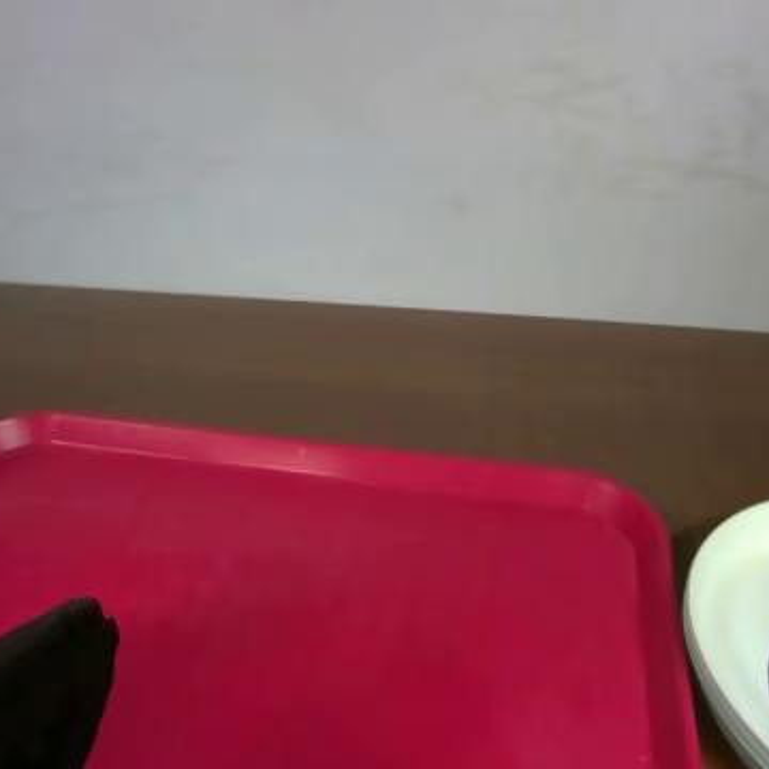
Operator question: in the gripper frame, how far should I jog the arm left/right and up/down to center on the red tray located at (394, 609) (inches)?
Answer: 0.8 in left; 6.1 in down
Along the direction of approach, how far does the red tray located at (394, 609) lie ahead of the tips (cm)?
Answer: 17.3 cm
